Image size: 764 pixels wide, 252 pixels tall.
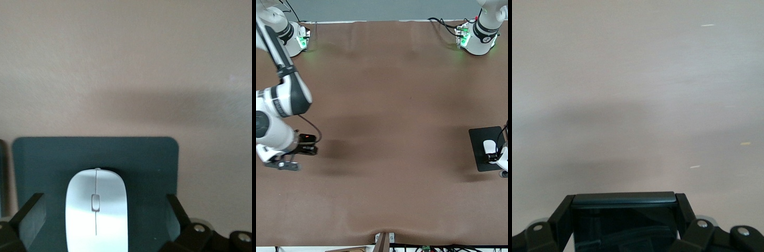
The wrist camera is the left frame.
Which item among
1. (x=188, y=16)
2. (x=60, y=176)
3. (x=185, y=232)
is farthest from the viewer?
(x=60, y=176)

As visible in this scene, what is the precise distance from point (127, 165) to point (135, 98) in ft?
0.210

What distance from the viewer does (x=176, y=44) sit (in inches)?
7.07

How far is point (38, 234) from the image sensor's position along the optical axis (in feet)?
0.679

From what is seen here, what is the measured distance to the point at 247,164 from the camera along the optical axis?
0.641 ft

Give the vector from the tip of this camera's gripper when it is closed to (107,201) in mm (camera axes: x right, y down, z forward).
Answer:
(0, 4, 19)

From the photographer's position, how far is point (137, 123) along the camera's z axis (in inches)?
7.46

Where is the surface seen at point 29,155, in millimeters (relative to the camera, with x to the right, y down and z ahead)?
(-94, 28, 194)

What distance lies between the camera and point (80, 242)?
0.189 m

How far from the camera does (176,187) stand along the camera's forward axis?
0.198 m

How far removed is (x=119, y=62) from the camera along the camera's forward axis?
182mm

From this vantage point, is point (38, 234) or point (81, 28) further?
point (38, 234)

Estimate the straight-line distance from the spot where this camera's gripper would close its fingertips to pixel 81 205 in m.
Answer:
0.031

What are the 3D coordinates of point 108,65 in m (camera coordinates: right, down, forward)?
(-0.015, -0.054, 0.182)

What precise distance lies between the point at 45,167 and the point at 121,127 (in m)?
0.085

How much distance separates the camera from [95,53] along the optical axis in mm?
180

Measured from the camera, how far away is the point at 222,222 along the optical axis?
0.204 m

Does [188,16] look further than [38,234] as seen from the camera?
No

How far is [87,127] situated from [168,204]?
3.85 inches

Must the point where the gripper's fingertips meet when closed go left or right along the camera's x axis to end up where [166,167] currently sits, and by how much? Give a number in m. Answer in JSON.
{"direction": "right", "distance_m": 0.056}

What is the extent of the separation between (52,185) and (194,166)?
0.458 ft

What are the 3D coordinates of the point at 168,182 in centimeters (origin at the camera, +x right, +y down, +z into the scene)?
(4.1, 5.5, 19.8)

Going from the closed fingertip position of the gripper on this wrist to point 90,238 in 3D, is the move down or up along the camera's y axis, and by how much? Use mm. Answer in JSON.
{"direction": "down", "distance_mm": 42}

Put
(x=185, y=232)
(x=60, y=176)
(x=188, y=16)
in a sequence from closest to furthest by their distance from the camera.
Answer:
(x=185, y=232)
(x=188, y=16)
(x=60, y=176)

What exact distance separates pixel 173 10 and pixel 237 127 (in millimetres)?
119

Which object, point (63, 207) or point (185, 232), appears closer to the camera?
point (185, 232)

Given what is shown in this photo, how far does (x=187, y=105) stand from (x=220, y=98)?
0.030 meters
